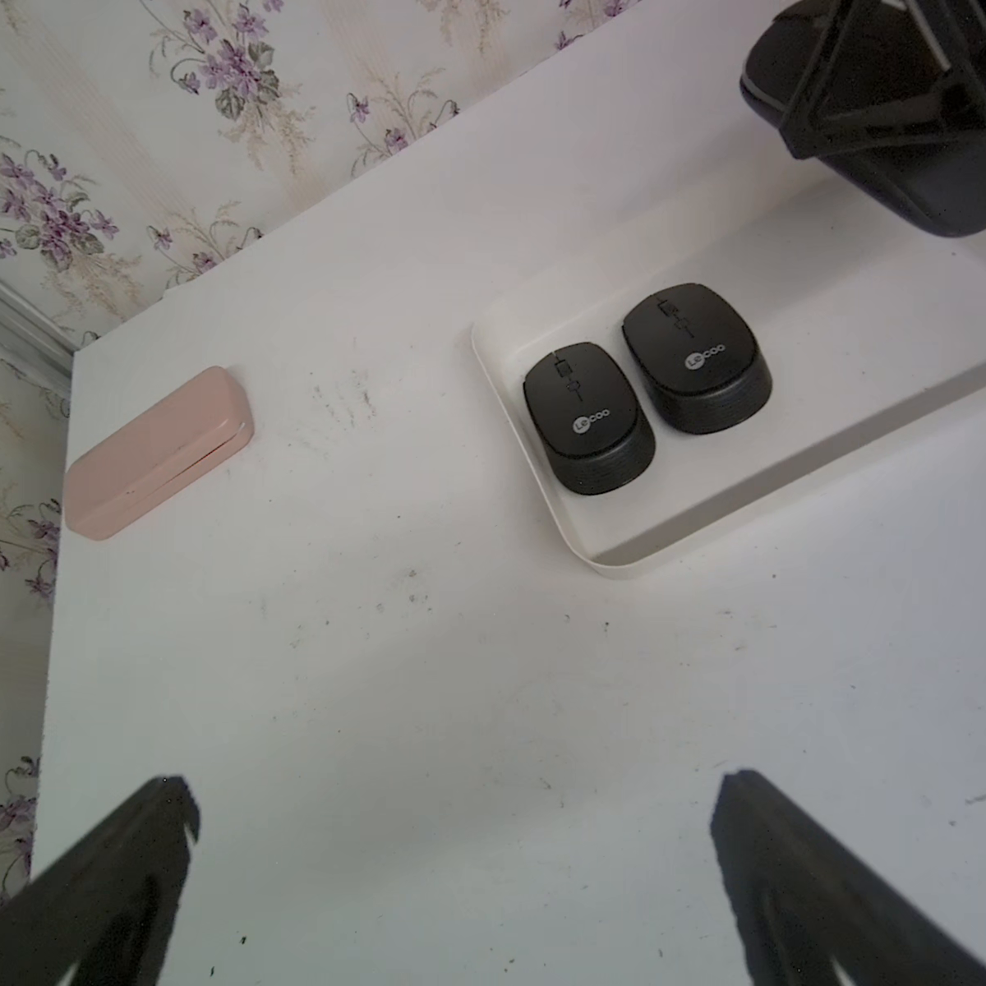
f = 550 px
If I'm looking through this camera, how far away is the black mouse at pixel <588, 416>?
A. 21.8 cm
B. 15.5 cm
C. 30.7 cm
C.
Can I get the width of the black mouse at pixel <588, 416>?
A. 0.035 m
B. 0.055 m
B.
